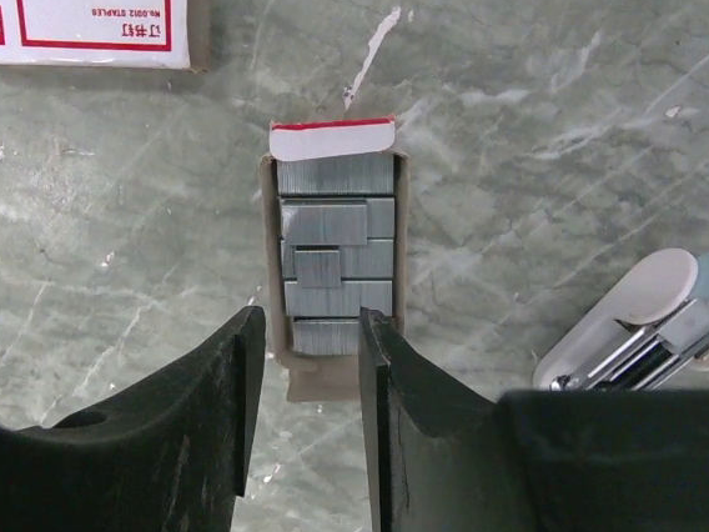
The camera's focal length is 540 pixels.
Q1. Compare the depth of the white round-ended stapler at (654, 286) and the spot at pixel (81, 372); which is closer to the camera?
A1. the white round-ended stapler at (654, 286)

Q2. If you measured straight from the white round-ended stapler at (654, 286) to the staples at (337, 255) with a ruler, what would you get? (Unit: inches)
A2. around 3.6 in

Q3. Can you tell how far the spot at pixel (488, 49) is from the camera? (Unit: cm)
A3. around 15.3 cm

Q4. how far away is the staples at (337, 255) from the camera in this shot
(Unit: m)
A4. around 0.167 m

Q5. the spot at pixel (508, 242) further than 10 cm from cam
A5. yes

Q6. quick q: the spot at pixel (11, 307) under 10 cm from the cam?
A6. no

